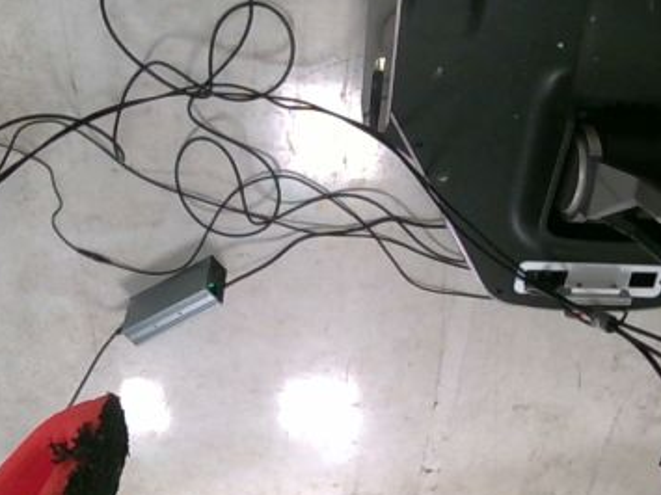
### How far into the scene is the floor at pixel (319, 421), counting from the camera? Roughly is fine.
169 centimetres

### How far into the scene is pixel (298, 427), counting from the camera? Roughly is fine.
171 centimetres

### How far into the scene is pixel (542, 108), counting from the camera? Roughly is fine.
88 centimetres

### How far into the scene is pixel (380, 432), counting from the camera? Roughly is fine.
172 centimetres

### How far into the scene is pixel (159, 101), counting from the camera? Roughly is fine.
119 centimetres

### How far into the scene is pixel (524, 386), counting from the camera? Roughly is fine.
163 centimetres

